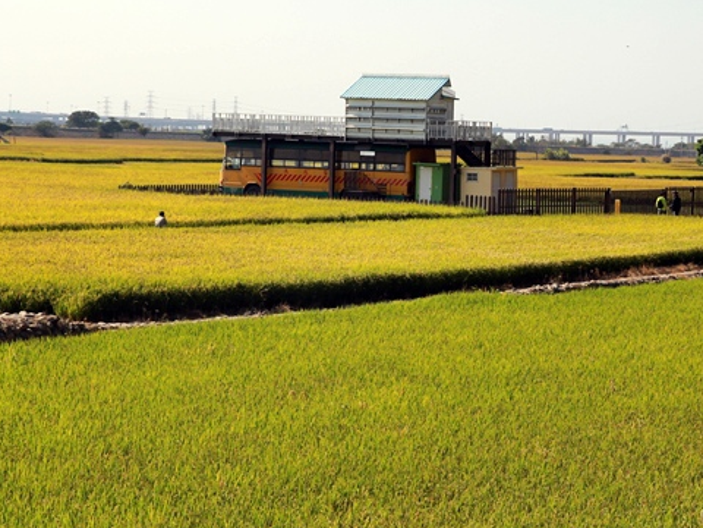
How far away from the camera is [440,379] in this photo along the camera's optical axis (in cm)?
1479

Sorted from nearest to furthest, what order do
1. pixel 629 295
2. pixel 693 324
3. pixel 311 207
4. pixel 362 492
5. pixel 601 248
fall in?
pixel 362 492 → pixel 693 324 → pixel 629 295 → pixel 601 248 → pixel 311 207

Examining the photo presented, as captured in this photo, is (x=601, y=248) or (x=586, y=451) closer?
(x=586, y=451)

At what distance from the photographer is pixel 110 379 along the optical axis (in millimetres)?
14577

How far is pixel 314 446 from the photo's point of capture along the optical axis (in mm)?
11465

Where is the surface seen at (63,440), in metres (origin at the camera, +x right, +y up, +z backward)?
(-2.76, -1.70, -11.66)

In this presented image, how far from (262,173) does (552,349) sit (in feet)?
115

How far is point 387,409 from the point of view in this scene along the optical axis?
13.1 meters

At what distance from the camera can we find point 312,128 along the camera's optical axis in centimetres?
4937

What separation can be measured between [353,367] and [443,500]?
581cm

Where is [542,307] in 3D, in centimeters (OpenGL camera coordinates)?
(362, -83, -2174)

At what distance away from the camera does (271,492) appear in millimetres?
10059

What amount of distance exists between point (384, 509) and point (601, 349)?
8451 millimetres

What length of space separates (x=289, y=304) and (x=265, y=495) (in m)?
11.8

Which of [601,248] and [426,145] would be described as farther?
[426,145]

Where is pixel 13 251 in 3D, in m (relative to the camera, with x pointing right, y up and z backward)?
(-7.10, 0.28, -25.56)

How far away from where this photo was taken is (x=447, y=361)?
16001mm

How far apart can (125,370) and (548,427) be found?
5762 mm

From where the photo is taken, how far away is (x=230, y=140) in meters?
51.9

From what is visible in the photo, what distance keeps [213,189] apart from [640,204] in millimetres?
19524

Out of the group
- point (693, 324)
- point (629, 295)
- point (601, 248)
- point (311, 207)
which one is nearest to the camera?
point (693, 324)

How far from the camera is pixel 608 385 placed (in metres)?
14.6

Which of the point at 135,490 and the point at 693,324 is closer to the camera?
the point at 135,490
